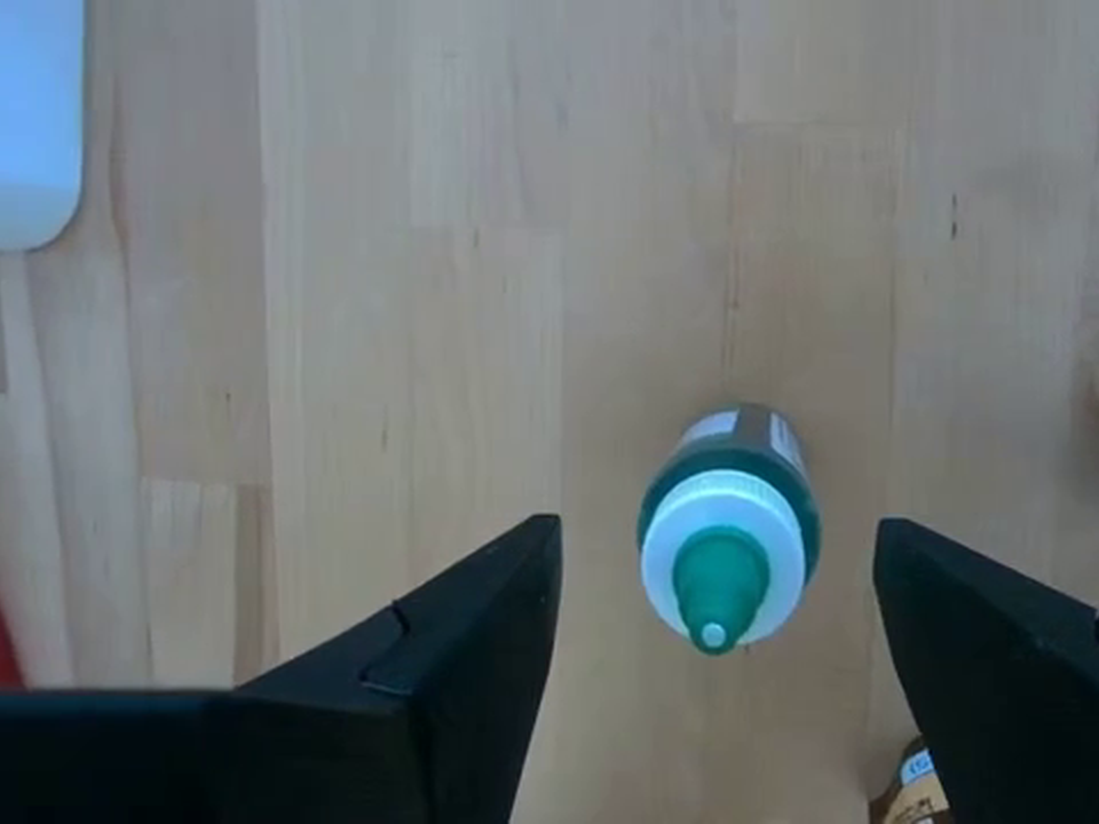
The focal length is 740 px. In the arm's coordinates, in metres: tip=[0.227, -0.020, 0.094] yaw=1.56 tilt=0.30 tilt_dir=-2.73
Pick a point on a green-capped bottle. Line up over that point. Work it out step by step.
Green-capped bottle: pixel (724, 550)
Where the gripper would land: (717, 544)
Error right in the picture ≈ 0.001 m
Error up in the picture ≈ -0.002 m
Picture right, in the arm's axes = (cos(yaw), sin(yaw)) = (cos(1.56), sin(1.56)) = (0.011, 1.000)
Picture up, in the arm's axes = (-sin(yaw), cos(yaw)) = (-1.000, 0.011)
Move = error right × picture right + error up × picture up = 0.001 × (0.011, 1.000) + (-0.002) × (-1.000, 0.011) = (0.002, 0.001) m
Target = tip + move = (0.227, -0.020) + (0.002, 0.001) = (0.229, -0.019) m
Distance to move = √(0.002² + 0.001²) = 0.002 m
Lined up already (within 0.02 m)? 0.002 < 0.02, so yes
